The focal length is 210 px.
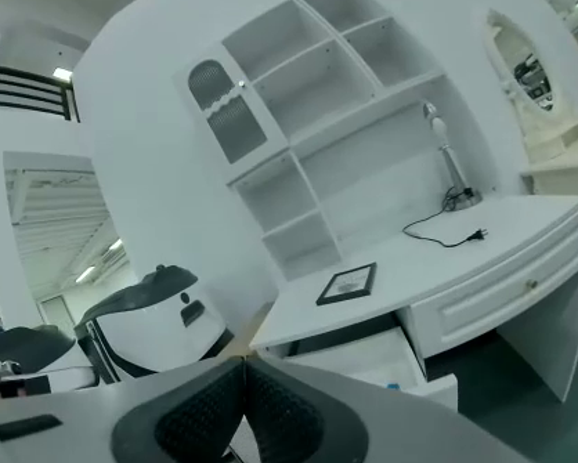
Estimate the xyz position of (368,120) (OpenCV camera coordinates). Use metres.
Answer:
(0.355, -0.479, 0.867)

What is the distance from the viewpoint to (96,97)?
123.4 centimetres

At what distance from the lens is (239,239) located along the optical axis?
111.5 cm

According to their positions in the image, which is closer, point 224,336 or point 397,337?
point 397,337

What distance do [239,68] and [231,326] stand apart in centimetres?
136.4

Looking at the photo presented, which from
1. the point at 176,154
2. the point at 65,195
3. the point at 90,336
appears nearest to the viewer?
the point at 90,336

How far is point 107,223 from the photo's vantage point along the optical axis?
9.555ft

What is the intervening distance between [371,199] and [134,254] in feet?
5.280

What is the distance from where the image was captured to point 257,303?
1.126m

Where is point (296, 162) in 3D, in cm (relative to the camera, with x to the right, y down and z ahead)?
(3.2, -25.7, 77.4)

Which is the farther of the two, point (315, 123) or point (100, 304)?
point (315, 123)

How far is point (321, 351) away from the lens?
0.542 metres

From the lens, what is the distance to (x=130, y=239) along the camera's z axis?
1.294 meters

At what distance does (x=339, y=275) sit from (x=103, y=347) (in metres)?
0.989

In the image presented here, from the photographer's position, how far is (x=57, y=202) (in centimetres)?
160.6

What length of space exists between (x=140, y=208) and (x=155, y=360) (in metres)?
1.096

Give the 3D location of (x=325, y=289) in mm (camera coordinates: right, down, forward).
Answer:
(116, 177, 634)

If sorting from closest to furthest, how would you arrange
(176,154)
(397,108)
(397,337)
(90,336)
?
(397,337), (90,336), (397,108), (176,154)

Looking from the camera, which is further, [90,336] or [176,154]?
[176,154]

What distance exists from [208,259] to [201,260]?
53 millimetres

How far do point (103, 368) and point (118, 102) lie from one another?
1.855 m

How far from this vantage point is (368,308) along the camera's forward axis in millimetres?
440

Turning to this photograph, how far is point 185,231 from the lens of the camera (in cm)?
117.9
